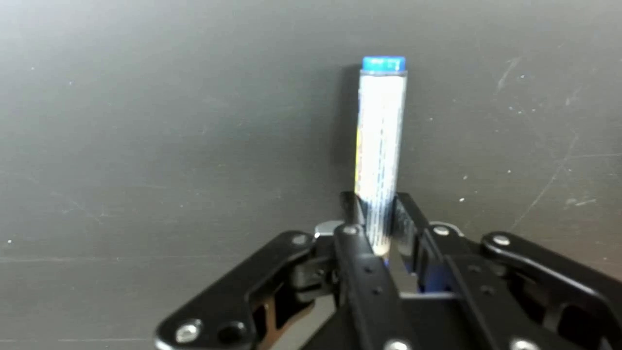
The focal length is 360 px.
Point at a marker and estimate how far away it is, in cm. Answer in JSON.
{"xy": [383, 72], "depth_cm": 13.9}
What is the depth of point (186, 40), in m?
0.153
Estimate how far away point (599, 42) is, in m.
0.169
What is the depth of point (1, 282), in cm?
19.2
